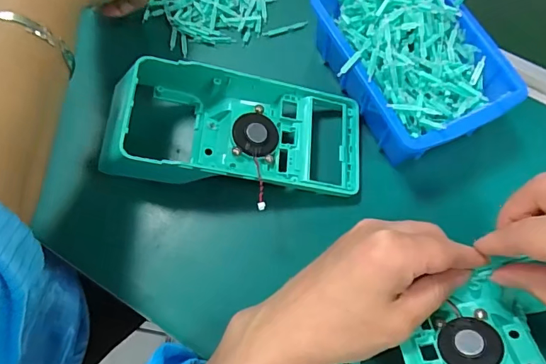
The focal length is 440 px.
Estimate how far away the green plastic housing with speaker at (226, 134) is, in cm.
31.6
